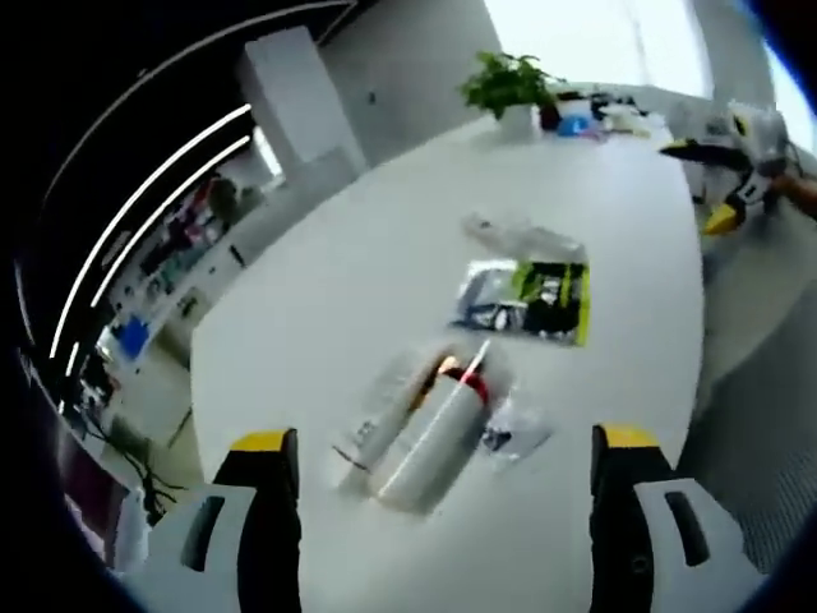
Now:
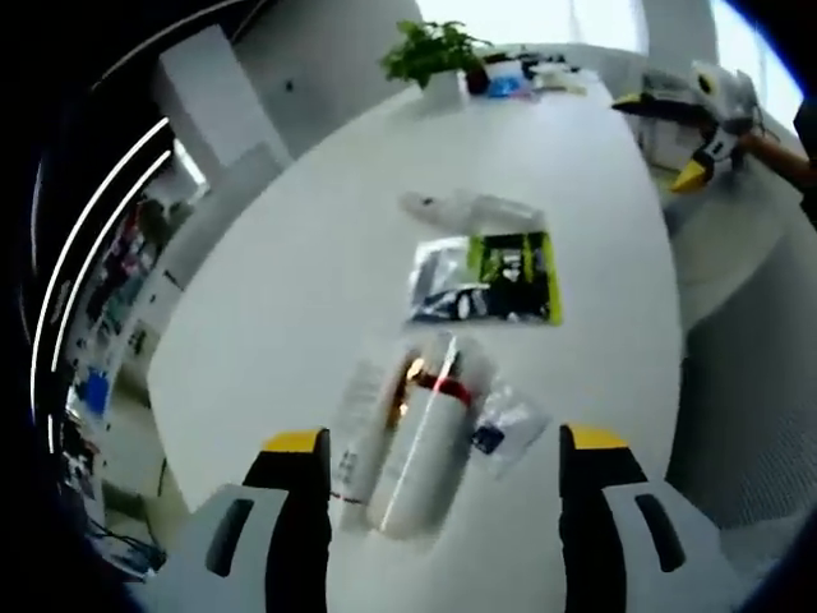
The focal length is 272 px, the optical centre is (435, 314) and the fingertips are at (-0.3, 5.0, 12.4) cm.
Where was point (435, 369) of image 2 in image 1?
[464, 365]
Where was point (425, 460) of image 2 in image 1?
[438, 440]
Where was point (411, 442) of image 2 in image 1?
[428, 423]
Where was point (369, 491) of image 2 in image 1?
[376, 461]
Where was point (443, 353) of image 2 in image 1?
[474, 353]
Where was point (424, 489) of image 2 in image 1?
[428, 468]
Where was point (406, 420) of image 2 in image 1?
[428, 405]
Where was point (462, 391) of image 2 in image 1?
[483, 389]
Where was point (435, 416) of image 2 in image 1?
[456, 404]
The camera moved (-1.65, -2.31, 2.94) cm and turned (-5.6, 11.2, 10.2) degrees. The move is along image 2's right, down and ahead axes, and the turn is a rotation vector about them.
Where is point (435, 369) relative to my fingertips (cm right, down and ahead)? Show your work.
Same point in image 1: (464, 365)
Lens distortion: small
With the camera's turn undone = (464, 365) rotated by (5.6, -11.2, -10.2) degrees = (417, 337)
Shift in y = 337 - 369 = -32 px
Pixels from centre = 337 - 314 = 23 px
Depth = (focal length * move down - pixels from centre * move ahead) / shift = (272 * (-2.31) - 23 * 2.94) / (-32) = (-628.32 - 67.62) / (-32) = -695.94 / (-32) = 21.7 cm
Right of the camera = (x - centre x) * depth / focal length = (435 - 435) * 21.7 / 272 = 0.0 cm
Down from the camera = (y - centre y) * depth / focal length = (369 - 314) * 21.7 / 272 = 4.4 cm
From the fingertips = (right, down, depth) - fingertips = (0.0, 4.4, 21.7) - (-0.3, 5.0, 12.4) = (0.3, -0.6, 9.3) cm
Between the fingers? no
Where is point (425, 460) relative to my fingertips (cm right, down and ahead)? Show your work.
Same point in image 1: (438, 440)
Lens distortion: too large to triangulate
Estimated depth ≈ 17.1 cm
Right of the camera ≈ -0.7 cm
Down from the camera ≈ 10.2 cm
From the fingertips = (right, down, depth) - fingertips = (-0.7, 10.2, 17.1) - (-0.3, 5.0, 12.4) = (-0.4, 5.2, 4.7) cm
Between the fingers? no
